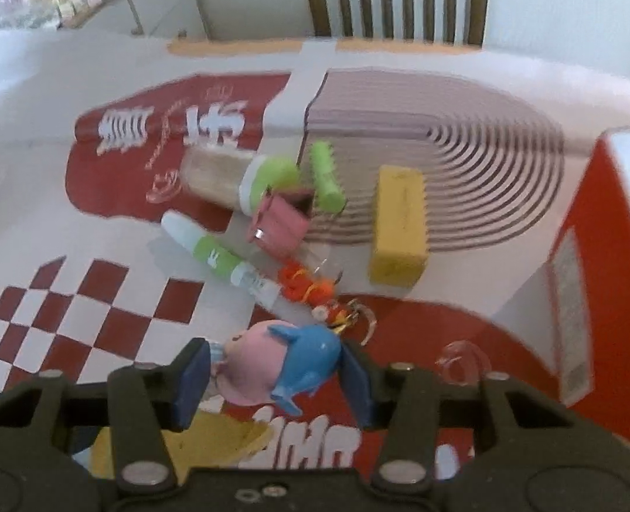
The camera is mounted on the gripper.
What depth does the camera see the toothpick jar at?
288mm

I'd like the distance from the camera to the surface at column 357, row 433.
215mm

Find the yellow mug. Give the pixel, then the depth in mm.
not found

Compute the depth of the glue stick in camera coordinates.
273mm

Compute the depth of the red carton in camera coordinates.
179mm

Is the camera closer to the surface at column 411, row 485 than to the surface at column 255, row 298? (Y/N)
Y

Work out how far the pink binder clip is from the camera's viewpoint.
264mm

